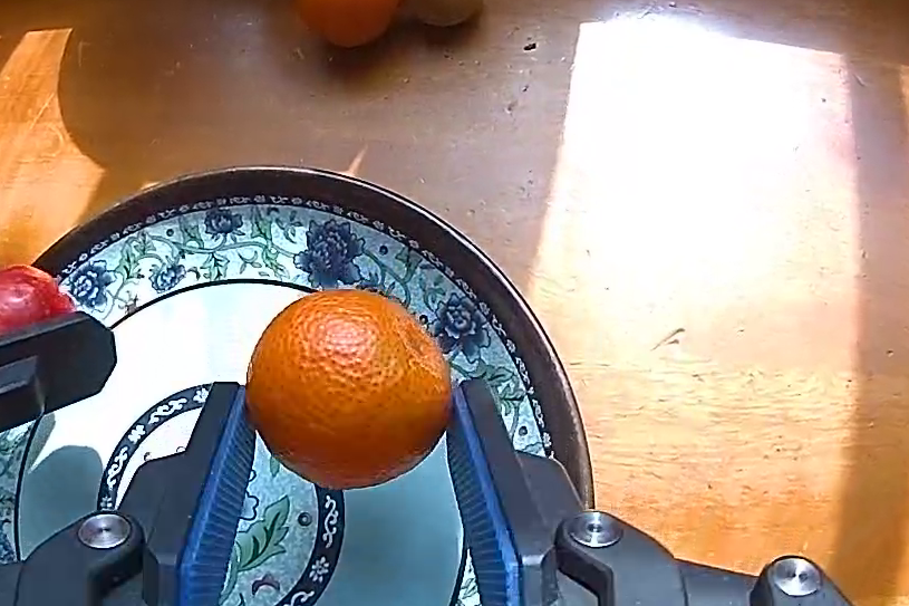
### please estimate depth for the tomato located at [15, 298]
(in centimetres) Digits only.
13.7

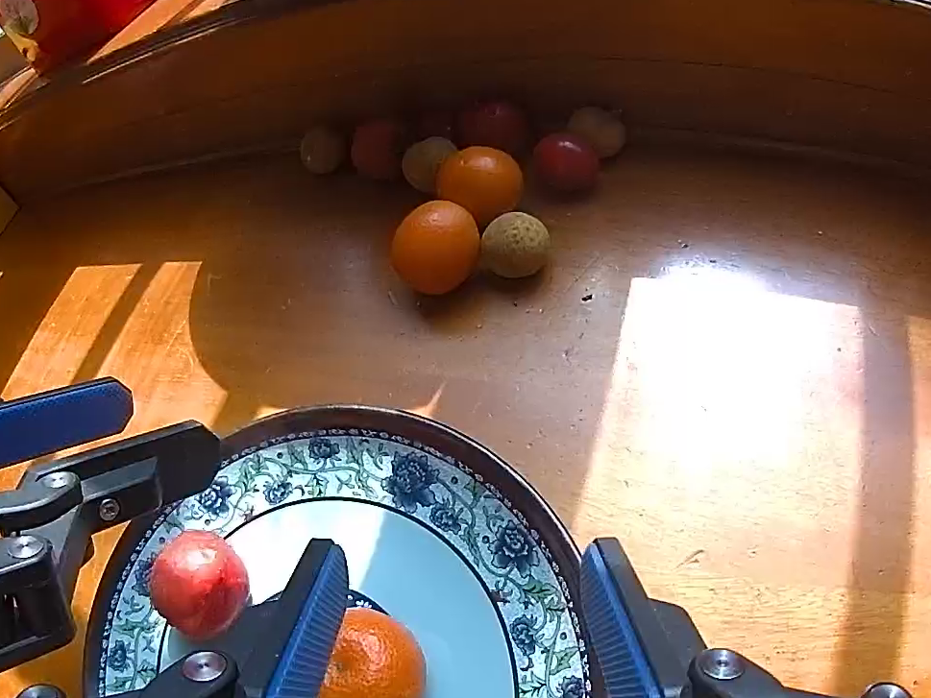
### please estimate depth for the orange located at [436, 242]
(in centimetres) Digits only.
20.6

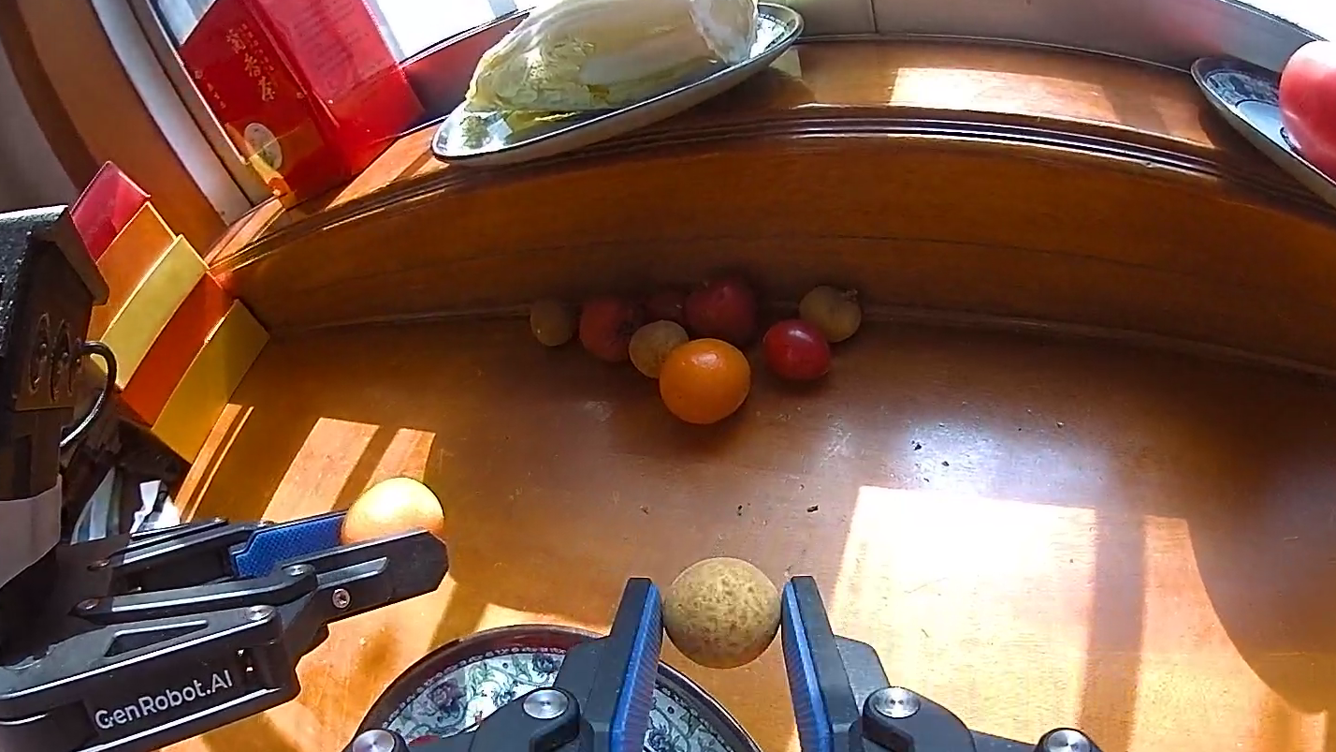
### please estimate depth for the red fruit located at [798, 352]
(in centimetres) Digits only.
22.2

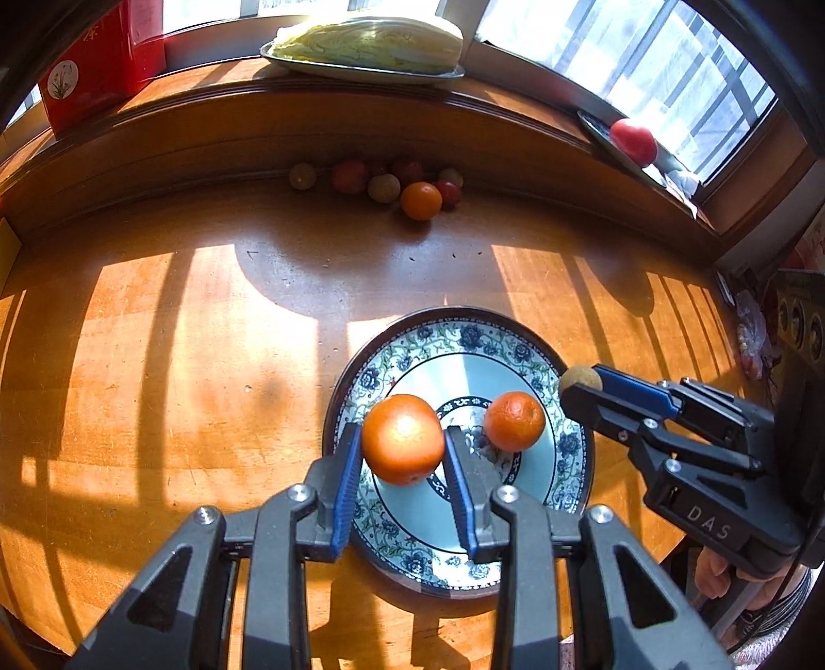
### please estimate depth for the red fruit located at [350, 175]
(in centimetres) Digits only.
22.6

